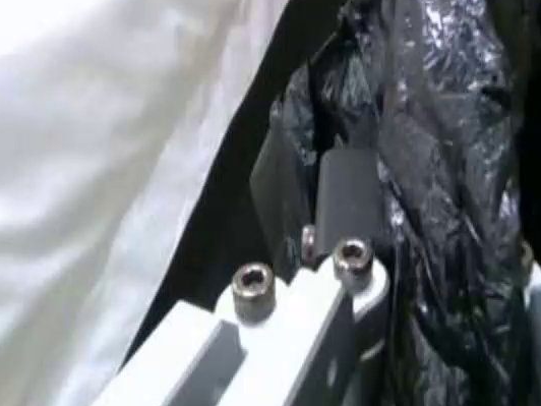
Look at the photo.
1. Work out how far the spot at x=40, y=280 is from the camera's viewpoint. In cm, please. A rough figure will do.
Around 23 centimetres.
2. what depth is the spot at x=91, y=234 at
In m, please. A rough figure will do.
Looks like 0.25 metres.
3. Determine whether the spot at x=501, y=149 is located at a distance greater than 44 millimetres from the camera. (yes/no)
yes
